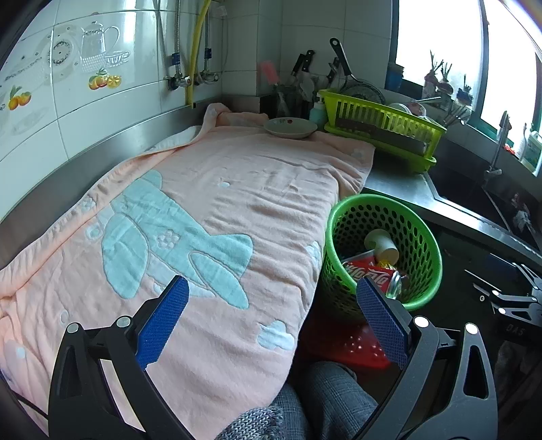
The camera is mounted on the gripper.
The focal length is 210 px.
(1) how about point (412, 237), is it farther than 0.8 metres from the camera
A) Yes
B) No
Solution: B
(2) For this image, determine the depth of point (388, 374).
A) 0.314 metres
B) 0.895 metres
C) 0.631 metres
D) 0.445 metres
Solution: D
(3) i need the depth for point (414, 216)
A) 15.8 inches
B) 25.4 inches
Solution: A
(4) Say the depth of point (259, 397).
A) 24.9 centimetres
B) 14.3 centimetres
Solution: B
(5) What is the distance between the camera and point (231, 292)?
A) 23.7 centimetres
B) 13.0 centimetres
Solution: A
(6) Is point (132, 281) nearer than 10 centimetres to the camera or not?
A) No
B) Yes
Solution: A
